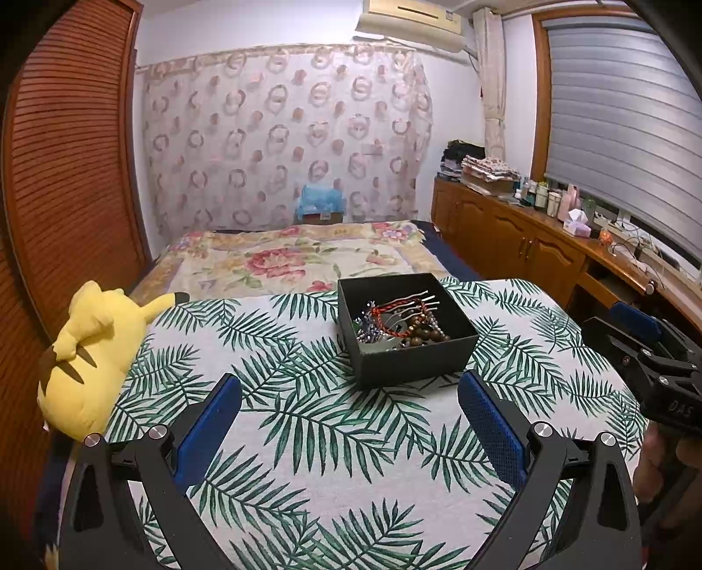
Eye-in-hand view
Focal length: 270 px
lens-to-palm-leaf cloth at (307, 417) distance (metres) ... 0.24
depth diff the spot at pixel (559, 264) - the spot at pixel (379, 527) (metres) ... 0.90
camera proximity the spot at pixel (236, 101) vs the spot at pixel (162, 209) ... spot at pixel (236, 101)
the spot at pixel (210, 178) depth estimate (metres) ... 1.72
depth order the spot at pixel (312, 164) vs the spot at pixel (551, 286) - farther ... spot at pixel (312, 164)
straight-line distance the spot at pixel (162, 209) to the palm-leaf cloth at (307, 417) (metres) ... 2.27
